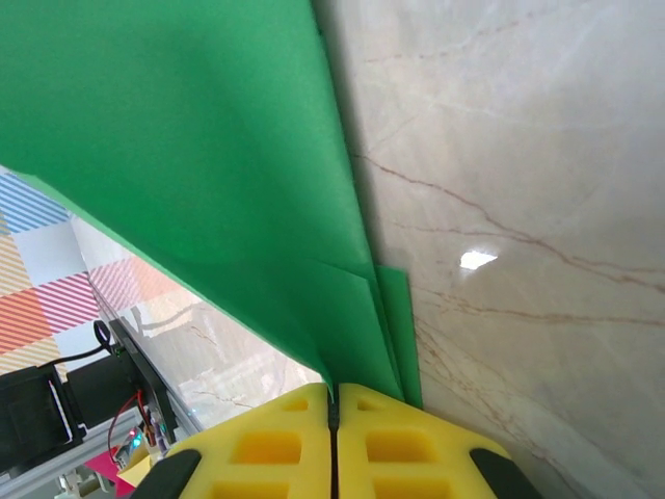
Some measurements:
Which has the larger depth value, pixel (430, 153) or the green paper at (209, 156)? green paper at (209, 156)
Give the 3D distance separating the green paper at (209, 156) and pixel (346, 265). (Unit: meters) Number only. 0.036
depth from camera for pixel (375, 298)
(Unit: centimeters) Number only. 8.0
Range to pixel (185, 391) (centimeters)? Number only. 29.1
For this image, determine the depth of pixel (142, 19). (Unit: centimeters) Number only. 8.0
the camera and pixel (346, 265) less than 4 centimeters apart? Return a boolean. false
